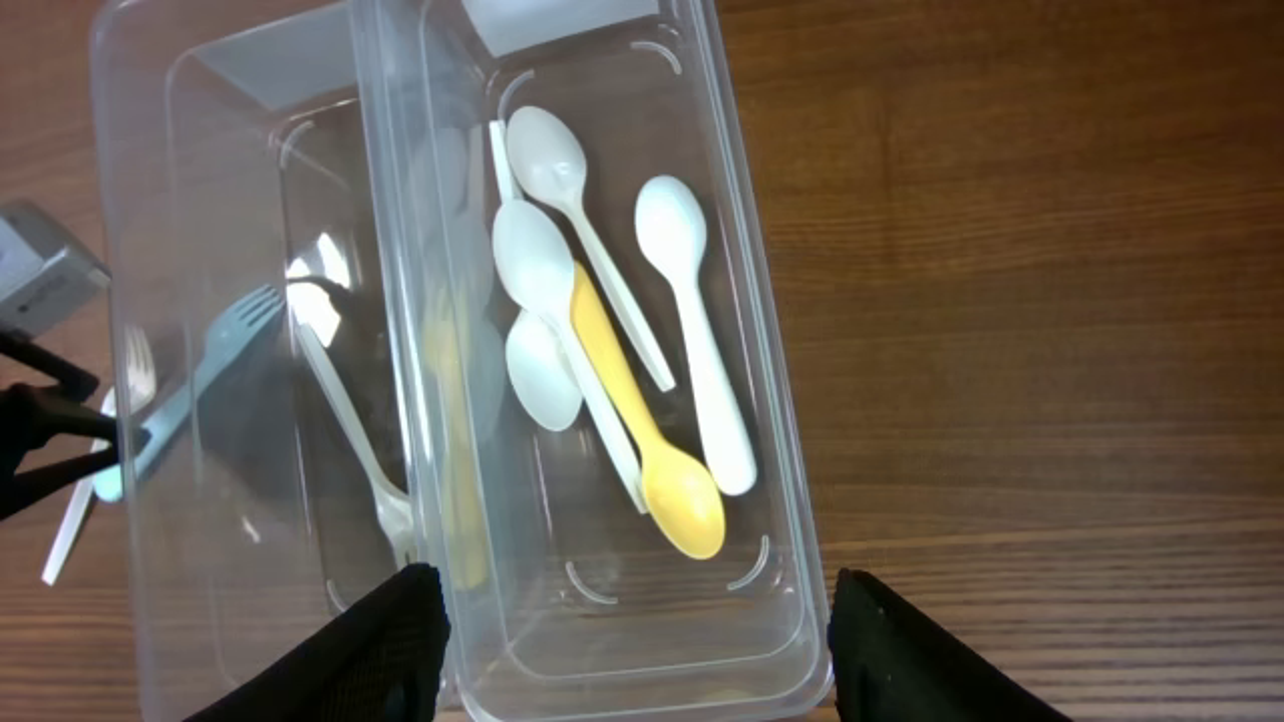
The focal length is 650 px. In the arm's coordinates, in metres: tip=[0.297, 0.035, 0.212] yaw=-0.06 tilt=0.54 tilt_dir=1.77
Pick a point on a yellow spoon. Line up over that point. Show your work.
Yellow spoon: at (679, 490)
Where the gripper would land: (706, 478)
Offset right in the image ≈ -0.012 m
Offset up in the image ≈ -0.005 m
Image right, in the arm's axes = (cos(yaw), sin(yaw)) = (cos(-0.06), sin(-0.06)) = (0.998, -0.060)
Image up, in the arm's axes = (-sin(yaw), cos(yaw)) = (0.060, 0.998)
Move = offset right * image right + offset up * image up = -0.012 * (0.998, -0.060) + (-0.005) * (0.060, 0.998) = (-0.012, -0.004) m
Target = tip + move = (0.297, 0.035) + (-0.012, -0.004) = (0.285, 0.031) m
Length of the move = sqrt((-0.012)^2 + (-0.004)^2) = 0.013 m
Lined up before moving (within 0.02 m)? 0.013 < 0.02, so yes
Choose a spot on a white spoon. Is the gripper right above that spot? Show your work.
White spoon: at (671, 219)
Where the gripper would land: (706, 478)
Offset right in the image ≈ -0.016 m
Offset up in the image ≈ 0.122 m
Image right, in the arm's axes = (cos(yaw), sin(yaw)) = (cos(-0.06), sin(-0.06)) = (0.998, -0.060)
Image up, in the arm's axes = (-sin(yaw), cos(yaw)) = (0.060, 0.998)
Move = offset right * image right + offset up * image up = -0.016 * (0.998, -0.060) + 0.122 * (0.060, 0.998) = (-0.009, 0.123) m
Target = tip + move = (0.297, 0.035) + (-0.009, 0.123) = (0.288, 0.158) m
Length of the move = sqrt((-0.009)^2 + 0.123^2) = 0.123 m
Lined up (within 0.02 m)? 0.123 >= 0.02, so no
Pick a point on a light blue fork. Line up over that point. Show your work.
Light blue fork: at (251, 313)
Where the gripper would land: (706, 478)
Offset right in the image ≈ -0.254 m
Offset up in the image ≈ 0.084 m
Image right, in the arm's axes = (cos(yaw), sin(yaw)) = (cos(-0.06), sin(-0.06)) = (0.998, -0.060)
Image up, in the arm's axes = (-sin(yaw), cos(yaw)) = (0.060, 0.998)
Move = offset right * image right + offset up * image up = -0.254 * (0.998, -0.060) + 0.084 * (0.060, 0.998) = (-0.248, 0.099) m
Target = tip + move = (0.297, 0.035) + (-0.248, 0.099) = (0.049, 0.134) m
Length of the move = sqrt((-0.248)^2 + 0.099^2) = 0.267 m
Lined up before moving (within 0.02 m)? 0.267 >= 0.02, so no
